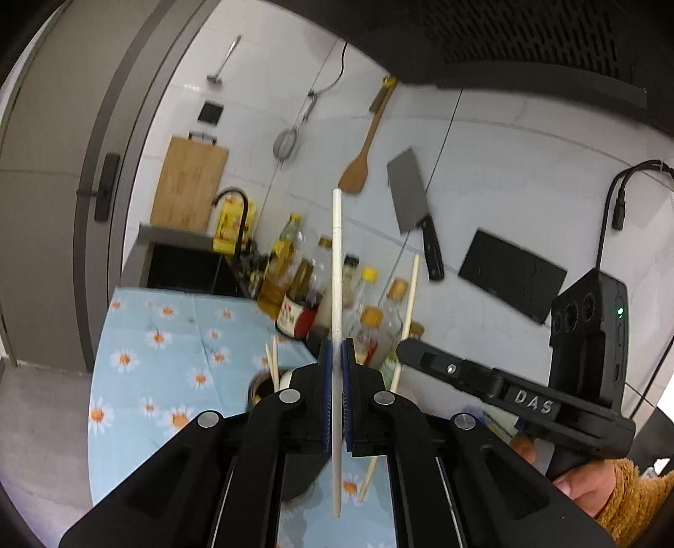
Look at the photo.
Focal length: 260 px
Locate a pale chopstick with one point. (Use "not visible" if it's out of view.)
(337, 270)
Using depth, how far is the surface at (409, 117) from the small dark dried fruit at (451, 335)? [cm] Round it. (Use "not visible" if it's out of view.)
not visible
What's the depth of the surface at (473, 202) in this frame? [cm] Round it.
40 cm
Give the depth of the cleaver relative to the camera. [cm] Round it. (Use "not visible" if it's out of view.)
49 cm
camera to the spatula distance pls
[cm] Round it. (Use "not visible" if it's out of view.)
62 cm
